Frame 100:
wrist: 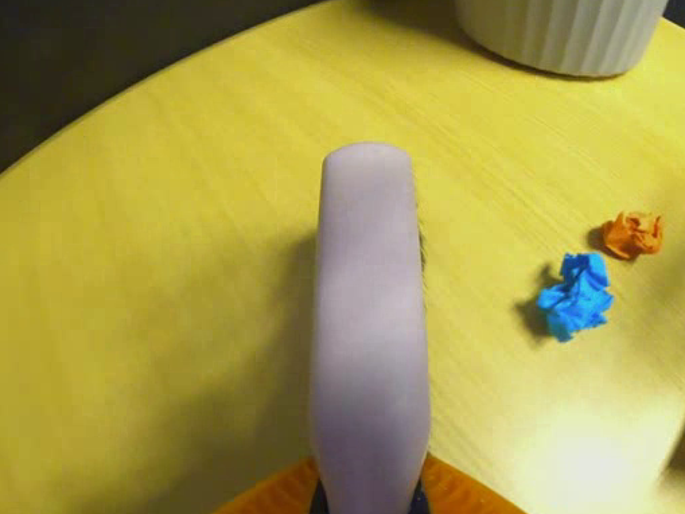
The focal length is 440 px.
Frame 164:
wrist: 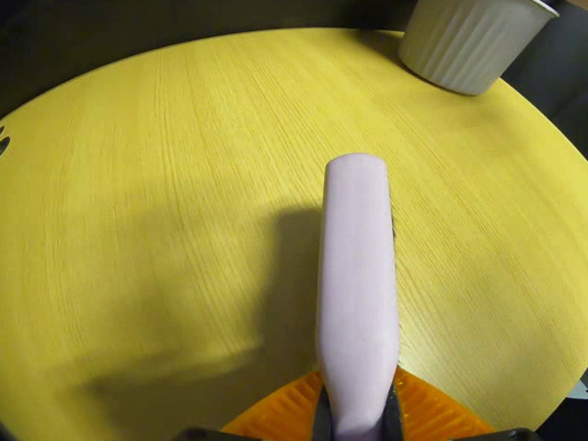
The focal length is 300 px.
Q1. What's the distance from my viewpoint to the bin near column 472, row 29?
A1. 0.190 meters.

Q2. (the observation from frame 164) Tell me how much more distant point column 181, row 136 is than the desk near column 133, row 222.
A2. Roughly 0.037 meters farther from the camera.

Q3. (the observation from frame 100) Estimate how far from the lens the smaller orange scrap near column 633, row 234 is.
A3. 0.196 meters, roughly.

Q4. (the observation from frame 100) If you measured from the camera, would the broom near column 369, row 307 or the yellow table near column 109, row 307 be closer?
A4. The broom is the nearer one.

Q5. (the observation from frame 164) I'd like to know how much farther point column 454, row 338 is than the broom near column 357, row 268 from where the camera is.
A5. The gap is 0.047 meters.

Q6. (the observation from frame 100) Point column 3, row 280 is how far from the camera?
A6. The depth is 0.269 meters.

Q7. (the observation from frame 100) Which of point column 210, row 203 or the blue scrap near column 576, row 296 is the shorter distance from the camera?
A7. Going with the blue scrap near column 576, row 296.

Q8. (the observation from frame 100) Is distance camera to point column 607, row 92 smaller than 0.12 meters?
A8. No

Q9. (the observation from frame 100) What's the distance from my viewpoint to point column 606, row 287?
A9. Around 0.204 meters.

